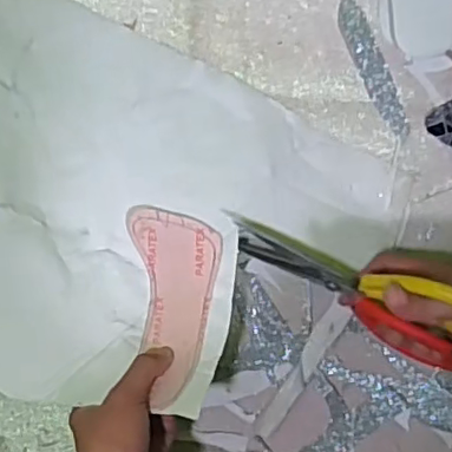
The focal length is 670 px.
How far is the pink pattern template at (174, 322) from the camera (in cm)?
52.1
